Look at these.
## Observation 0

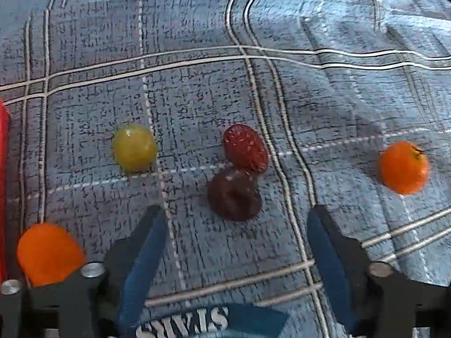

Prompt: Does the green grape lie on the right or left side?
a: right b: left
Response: b

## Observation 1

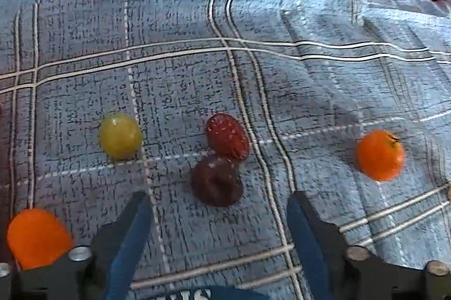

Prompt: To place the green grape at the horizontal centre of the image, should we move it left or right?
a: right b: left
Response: a

